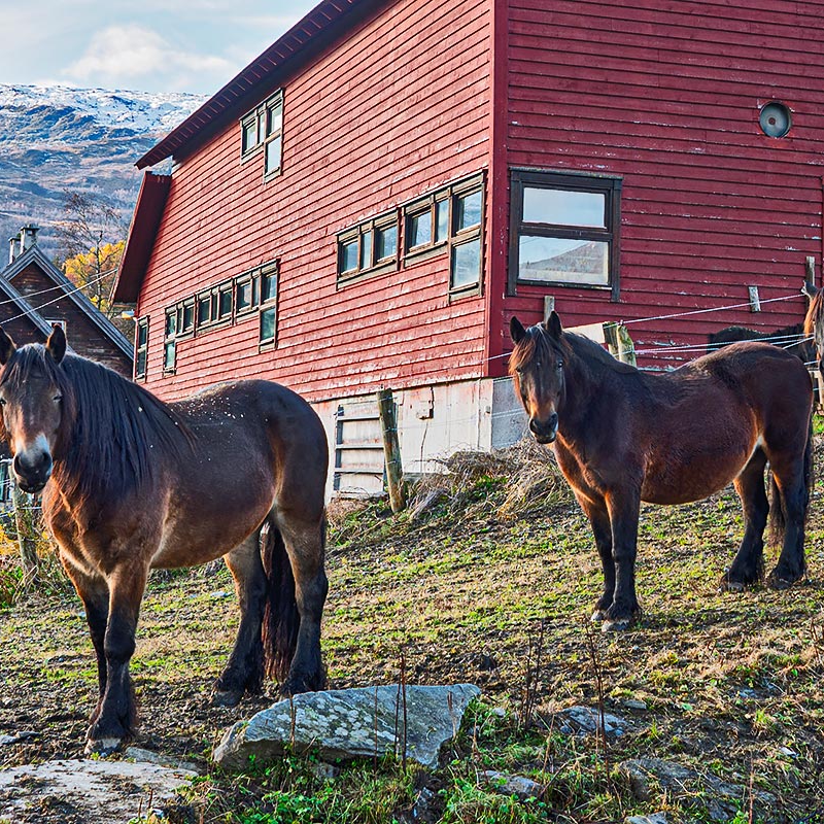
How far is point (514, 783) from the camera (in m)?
4.211
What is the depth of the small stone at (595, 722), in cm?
474.6
